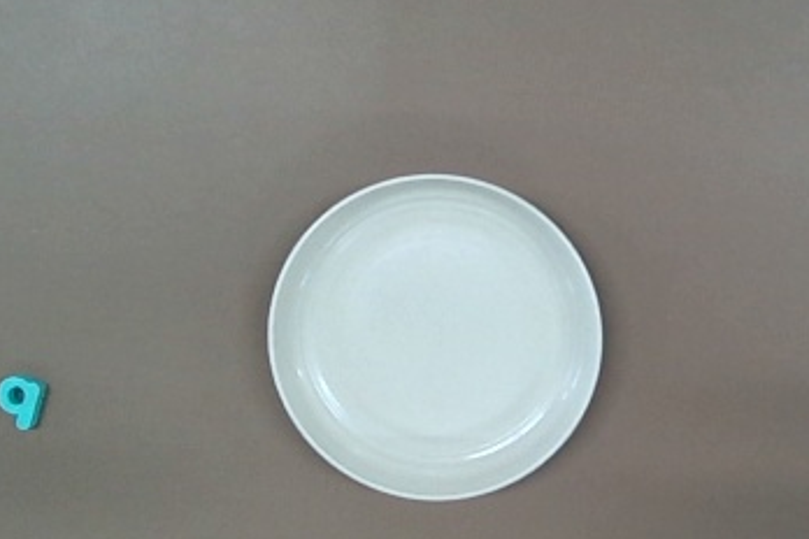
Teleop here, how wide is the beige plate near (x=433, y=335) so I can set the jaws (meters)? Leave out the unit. 0.199
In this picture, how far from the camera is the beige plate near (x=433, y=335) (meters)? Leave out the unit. 0.554
